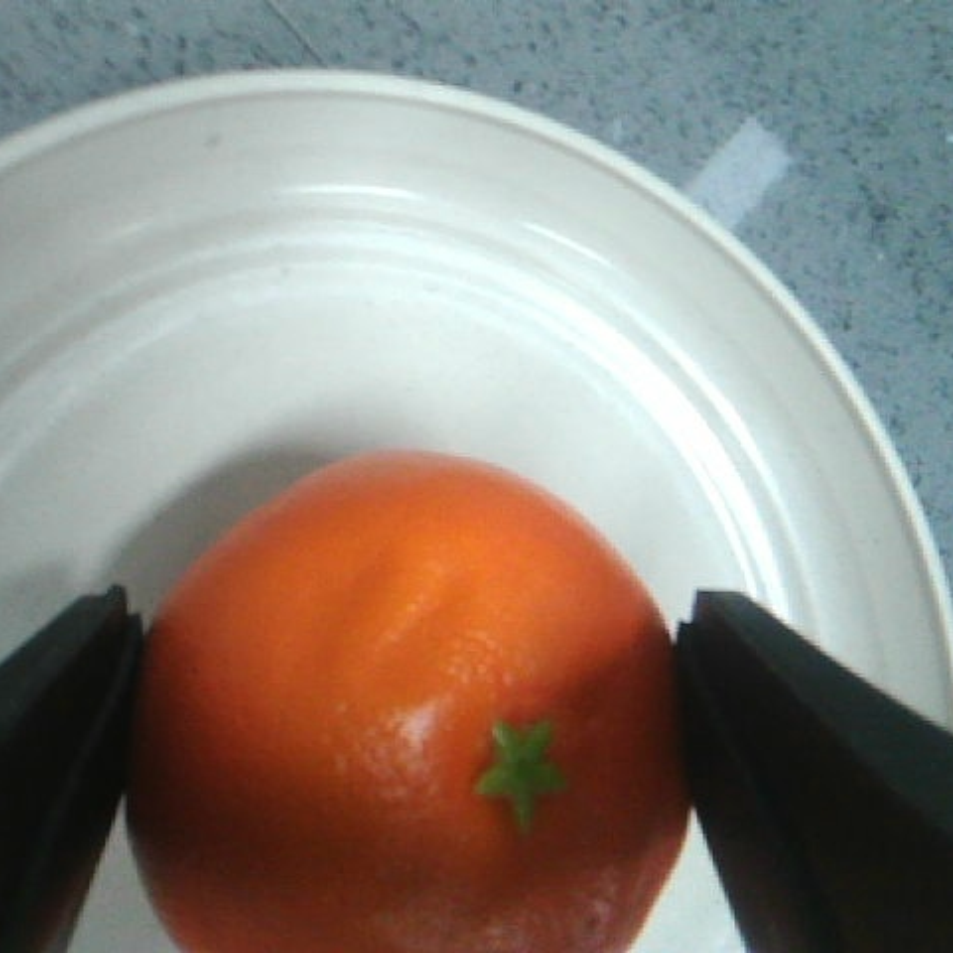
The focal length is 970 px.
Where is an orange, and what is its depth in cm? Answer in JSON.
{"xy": [404, 743], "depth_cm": 9.4}
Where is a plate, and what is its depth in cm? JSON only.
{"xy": [193, 292], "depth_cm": 15.5}
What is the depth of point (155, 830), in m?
0.10
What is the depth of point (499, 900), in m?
0.09
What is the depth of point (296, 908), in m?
0.09
